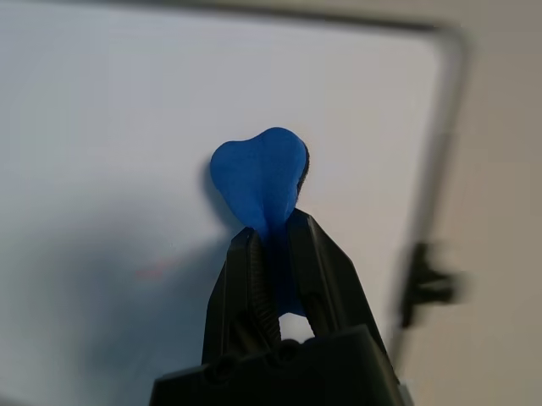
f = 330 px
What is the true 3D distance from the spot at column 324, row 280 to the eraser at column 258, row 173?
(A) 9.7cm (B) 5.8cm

(B) 5.8cm

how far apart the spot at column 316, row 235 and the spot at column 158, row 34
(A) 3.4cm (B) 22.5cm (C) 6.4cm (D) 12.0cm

(D) 12.0cm

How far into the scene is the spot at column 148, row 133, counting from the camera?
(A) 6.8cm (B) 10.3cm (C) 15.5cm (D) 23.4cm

(C) 15.5cm

